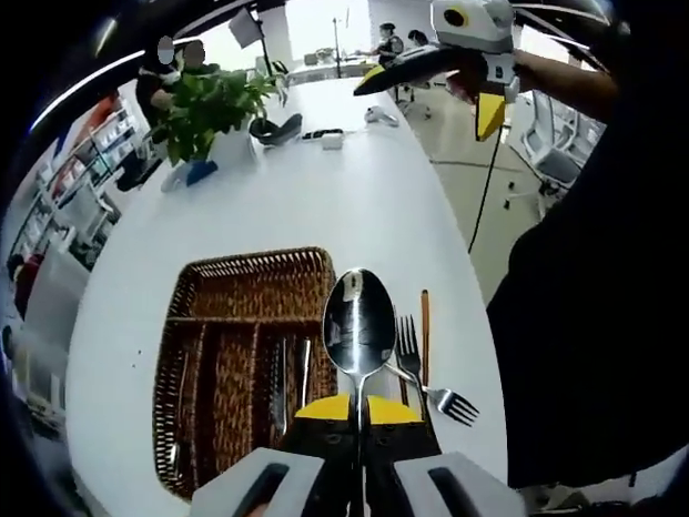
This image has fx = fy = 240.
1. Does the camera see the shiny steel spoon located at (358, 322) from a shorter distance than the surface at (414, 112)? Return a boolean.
True
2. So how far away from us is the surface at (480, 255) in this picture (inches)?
About 44.6 inches.
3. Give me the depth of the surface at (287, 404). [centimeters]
About 22.7 centimeters.
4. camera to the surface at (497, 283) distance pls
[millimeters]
About 1024 millimeters.
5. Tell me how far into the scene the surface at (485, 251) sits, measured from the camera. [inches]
About 45.1 inches.
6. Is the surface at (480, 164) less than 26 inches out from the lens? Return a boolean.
False
